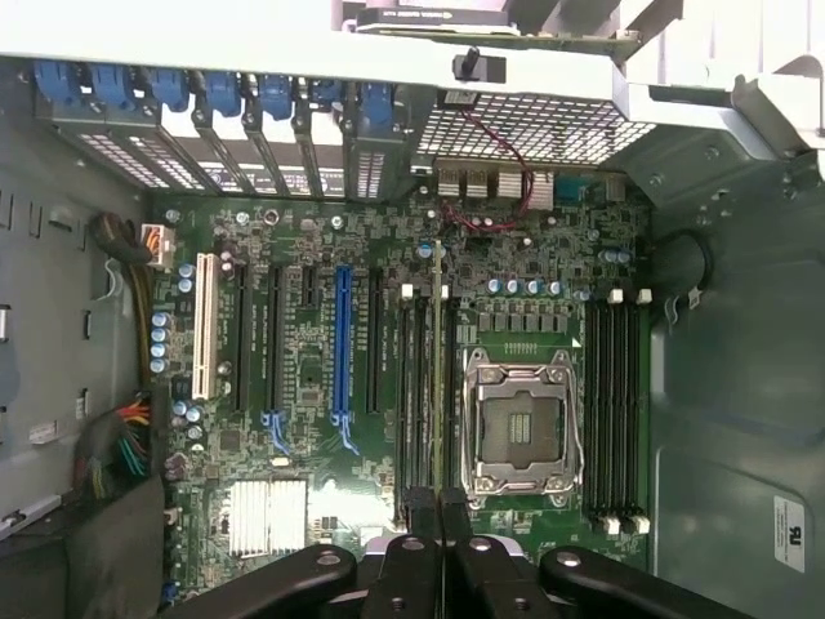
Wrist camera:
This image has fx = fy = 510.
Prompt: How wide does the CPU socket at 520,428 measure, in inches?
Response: 3.0

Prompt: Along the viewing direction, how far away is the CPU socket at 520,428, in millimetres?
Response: 325

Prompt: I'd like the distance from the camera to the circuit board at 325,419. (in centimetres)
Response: 31.4

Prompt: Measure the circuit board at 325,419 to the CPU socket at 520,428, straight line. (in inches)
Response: 4.9

